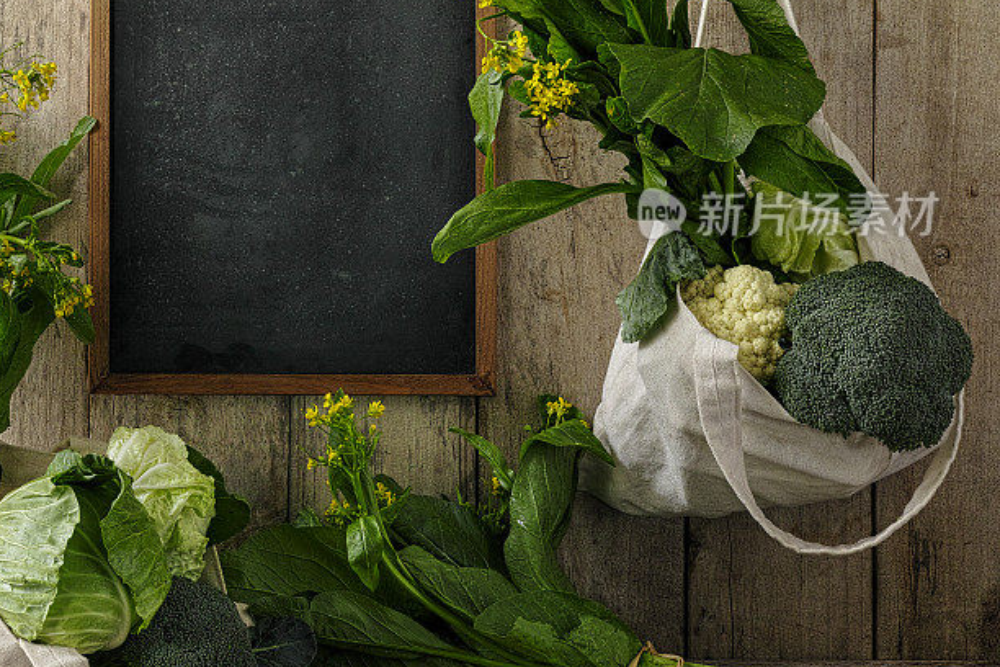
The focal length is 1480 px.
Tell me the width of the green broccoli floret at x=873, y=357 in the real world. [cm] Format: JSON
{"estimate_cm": 12.9}

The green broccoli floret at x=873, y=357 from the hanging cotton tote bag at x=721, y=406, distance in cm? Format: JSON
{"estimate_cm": 11.0}

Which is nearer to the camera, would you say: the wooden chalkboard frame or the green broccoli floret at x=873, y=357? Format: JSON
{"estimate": "green broccoli floret"}

